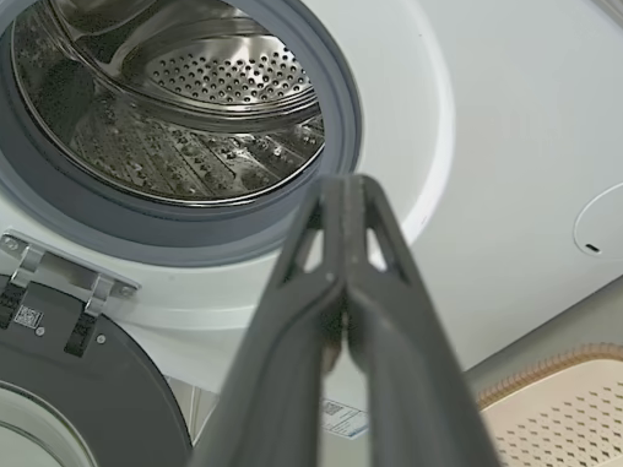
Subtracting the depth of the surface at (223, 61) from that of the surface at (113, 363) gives -10.0 inches.
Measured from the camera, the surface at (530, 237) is 22.6 inches away.
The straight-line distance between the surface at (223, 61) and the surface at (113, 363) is 18.3 inches.
